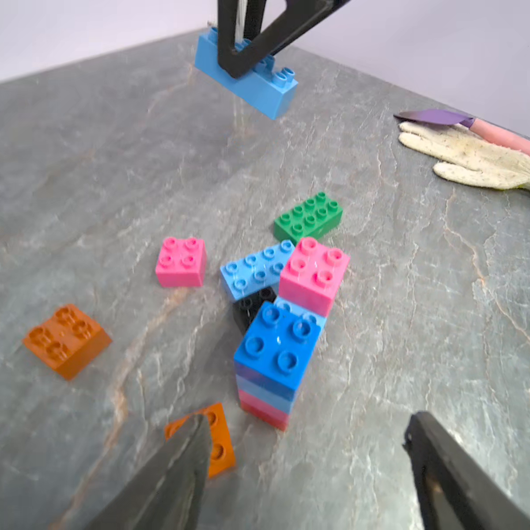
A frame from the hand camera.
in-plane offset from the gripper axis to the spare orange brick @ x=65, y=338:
left 5.9 inches; down 1.5 inches
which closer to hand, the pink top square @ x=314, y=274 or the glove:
the pink top square
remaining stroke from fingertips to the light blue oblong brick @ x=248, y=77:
5.7 inches
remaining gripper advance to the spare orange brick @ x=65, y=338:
3.3 inches
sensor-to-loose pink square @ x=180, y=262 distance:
9.1 inches
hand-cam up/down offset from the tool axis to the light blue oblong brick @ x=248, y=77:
up 3.9 inches
